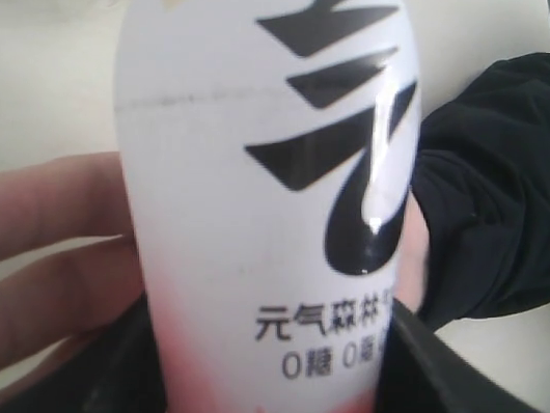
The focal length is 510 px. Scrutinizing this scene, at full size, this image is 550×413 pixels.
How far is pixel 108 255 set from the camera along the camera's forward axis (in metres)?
0.127

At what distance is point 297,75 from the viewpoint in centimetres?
7.3

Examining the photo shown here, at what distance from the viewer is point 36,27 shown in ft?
0.644

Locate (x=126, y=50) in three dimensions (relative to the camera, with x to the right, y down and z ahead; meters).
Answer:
(-0.023, -0.024, 0.078)

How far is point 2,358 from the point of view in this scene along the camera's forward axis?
4.28 inches

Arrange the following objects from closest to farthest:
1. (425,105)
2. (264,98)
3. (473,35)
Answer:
(264,98) → (425,105) → (473,35)

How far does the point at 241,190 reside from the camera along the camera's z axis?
7.5cm

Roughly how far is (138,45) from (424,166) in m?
0.219

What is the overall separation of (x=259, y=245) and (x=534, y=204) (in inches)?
9.43

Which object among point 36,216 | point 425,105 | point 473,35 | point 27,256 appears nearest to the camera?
point 36,216

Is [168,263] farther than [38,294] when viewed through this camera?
No

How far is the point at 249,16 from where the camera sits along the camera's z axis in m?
0.073

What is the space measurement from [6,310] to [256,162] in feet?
0.233

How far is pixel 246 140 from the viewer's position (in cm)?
7.4

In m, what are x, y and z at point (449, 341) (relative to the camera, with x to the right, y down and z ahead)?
(0.122, 0.094, 0.361)

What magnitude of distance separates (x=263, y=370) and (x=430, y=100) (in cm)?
34.7

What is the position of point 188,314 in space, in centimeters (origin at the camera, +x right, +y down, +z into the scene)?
(-1.4, 1.7, 8.2)

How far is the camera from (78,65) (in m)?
0.206

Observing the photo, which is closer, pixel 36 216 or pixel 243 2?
pixel 243 2

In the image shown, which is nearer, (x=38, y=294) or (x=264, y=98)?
(x=264, y=98)

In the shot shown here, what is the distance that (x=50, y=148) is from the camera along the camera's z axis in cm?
19.6

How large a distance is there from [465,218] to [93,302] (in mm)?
192

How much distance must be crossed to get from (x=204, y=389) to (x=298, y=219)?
0.033 metres
